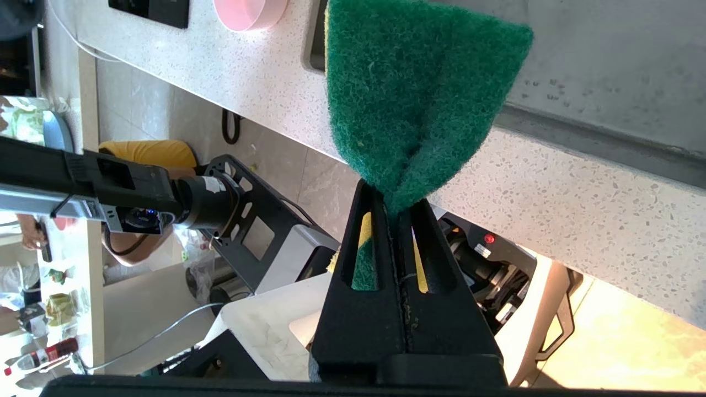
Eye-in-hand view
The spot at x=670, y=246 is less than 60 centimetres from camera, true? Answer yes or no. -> Yes
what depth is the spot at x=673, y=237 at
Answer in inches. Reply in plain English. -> From the viewpoint of this photo, the spot at x=673, y=237 is 11.1 inches away.
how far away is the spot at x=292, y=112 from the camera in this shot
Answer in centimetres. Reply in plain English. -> Seen from the camera, the spot at x=292, y=112 lies at a depth of 50.5 centimetres.
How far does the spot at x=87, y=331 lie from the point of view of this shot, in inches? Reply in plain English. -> The depth of the spot at x=87, y=331 is 52.4 inches.
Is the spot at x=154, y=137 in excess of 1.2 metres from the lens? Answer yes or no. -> Yes
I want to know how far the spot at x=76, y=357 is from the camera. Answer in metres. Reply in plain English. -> The spot at x=76, y=357 appears at a camera distance of 1.445 metres.
